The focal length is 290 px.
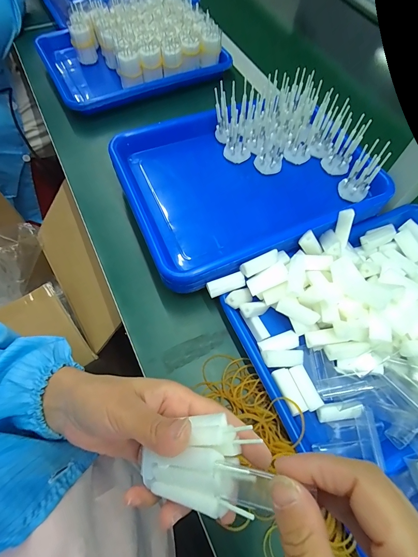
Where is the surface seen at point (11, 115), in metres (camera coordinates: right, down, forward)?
(-0.525, -0.434, 0.773)

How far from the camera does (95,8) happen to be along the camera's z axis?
0.57 m

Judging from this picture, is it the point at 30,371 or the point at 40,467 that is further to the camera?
the point at 30,371

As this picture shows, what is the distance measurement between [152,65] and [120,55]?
0.06 metres

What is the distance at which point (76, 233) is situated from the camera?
630mm

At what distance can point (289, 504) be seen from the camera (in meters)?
0.13

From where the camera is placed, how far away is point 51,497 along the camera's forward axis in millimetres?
215

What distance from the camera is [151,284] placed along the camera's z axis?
392 millimetres

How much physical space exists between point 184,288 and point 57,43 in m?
0.62

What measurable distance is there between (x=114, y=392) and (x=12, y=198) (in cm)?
101.4

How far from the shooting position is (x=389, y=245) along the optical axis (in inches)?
15.67

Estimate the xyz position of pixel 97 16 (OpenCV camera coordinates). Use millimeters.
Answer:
(-215, -506, 559)

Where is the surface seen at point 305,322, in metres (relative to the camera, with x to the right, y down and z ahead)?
(0.111, 0.050, 0.334)

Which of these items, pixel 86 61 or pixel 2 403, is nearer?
pixel 2 403

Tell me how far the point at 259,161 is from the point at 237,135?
0.05 meters

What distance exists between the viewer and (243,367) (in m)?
0.34

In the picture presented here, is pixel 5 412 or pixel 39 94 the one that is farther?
pixel 39 94

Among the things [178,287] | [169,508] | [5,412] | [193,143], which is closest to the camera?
[169,508]

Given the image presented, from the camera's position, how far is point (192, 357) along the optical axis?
34.5 cm

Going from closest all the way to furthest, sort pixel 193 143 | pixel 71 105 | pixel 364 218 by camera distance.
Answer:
pixel 364 218 → pixel 193 143 → pixel 71 105

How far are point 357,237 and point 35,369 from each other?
0.41 metres

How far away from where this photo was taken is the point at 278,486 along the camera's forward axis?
0.449ft

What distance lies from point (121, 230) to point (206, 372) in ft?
0.79
